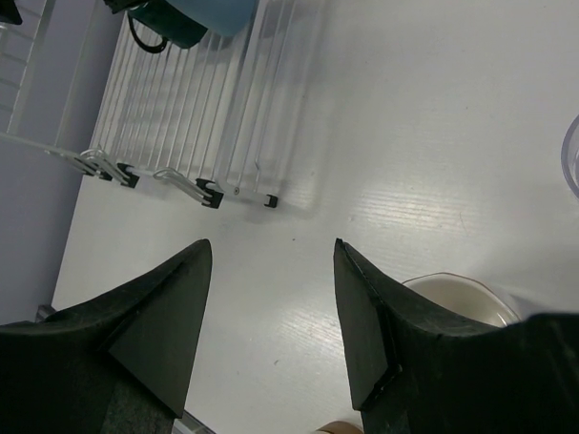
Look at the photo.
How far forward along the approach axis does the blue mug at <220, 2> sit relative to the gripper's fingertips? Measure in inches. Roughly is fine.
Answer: 14
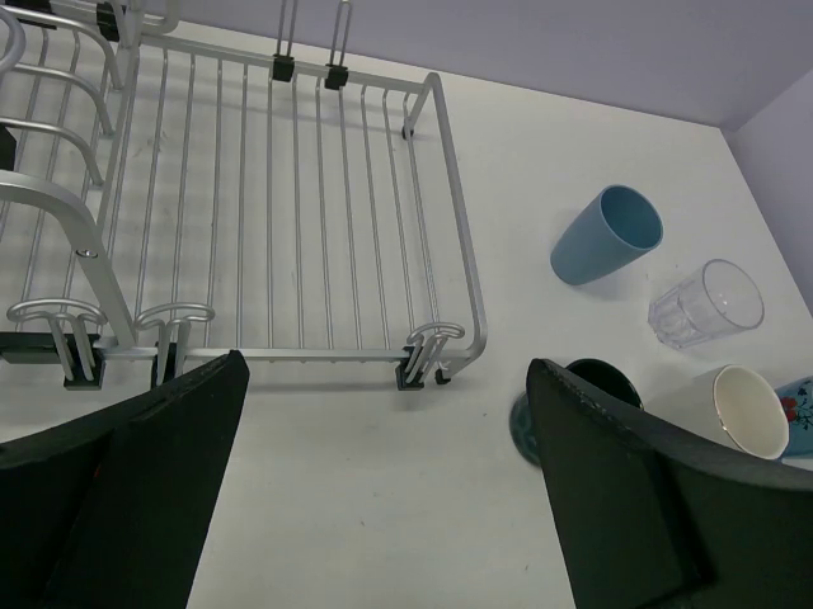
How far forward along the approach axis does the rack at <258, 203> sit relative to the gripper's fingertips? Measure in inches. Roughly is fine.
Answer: 12
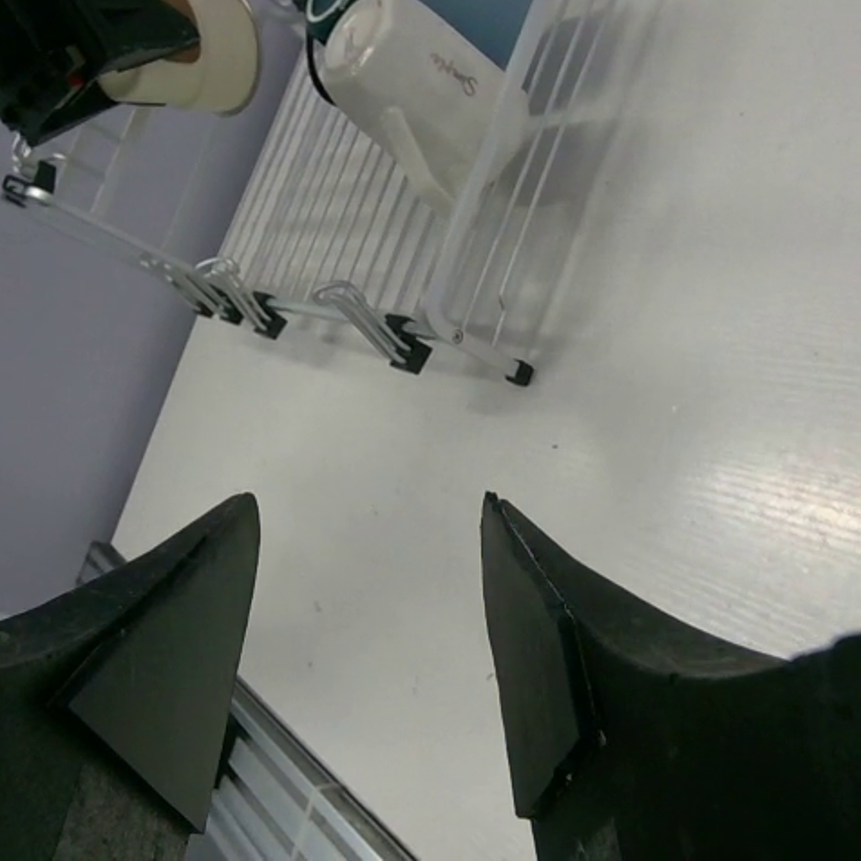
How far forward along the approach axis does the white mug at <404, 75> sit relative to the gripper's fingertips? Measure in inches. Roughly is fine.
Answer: 12
